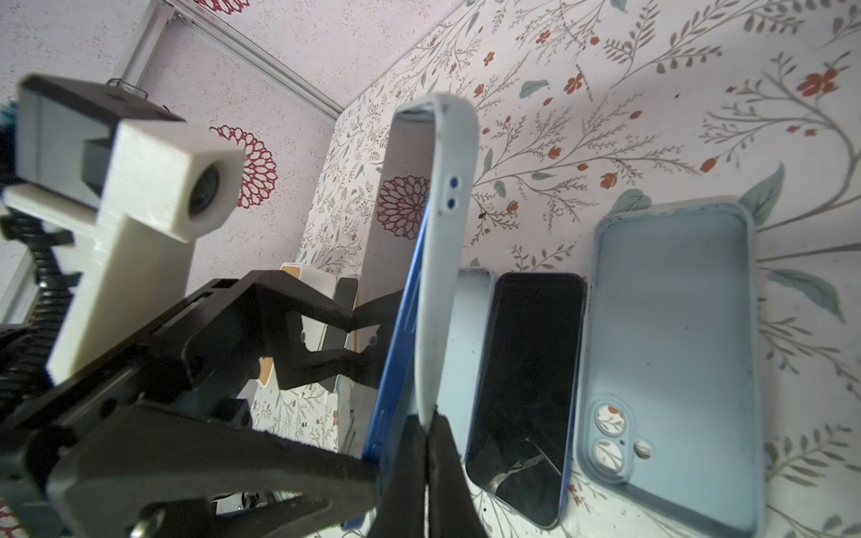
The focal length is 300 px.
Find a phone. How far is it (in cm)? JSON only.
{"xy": [518, 454], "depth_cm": 20.4}
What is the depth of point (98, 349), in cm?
9.6
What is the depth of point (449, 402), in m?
0.26
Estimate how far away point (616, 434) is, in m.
0.17
